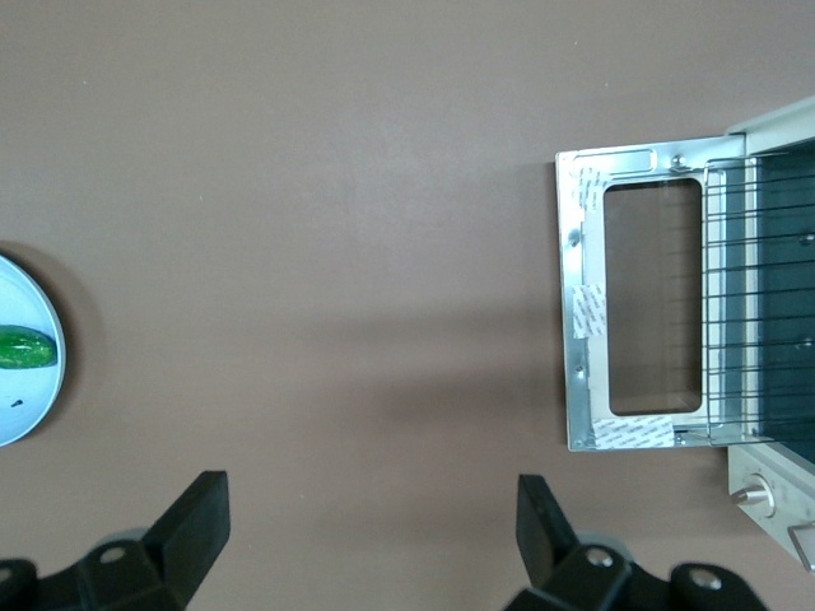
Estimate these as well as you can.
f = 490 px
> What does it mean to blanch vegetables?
Boil briefly, then cool in ice water
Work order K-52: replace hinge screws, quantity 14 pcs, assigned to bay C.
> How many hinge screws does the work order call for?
14 pcs
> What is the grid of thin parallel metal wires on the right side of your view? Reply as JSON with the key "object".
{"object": "wire rack"}
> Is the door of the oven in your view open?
Yes, the oven door is open.
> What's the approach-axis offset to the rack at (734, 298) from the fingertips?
307 millimetres
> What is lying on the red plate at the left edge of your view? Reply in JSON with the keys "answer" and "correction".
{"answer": "a green vegetable-like item", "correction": "the plate is pale blue-white, not red"}
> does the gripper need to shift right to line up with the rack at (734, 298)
yes
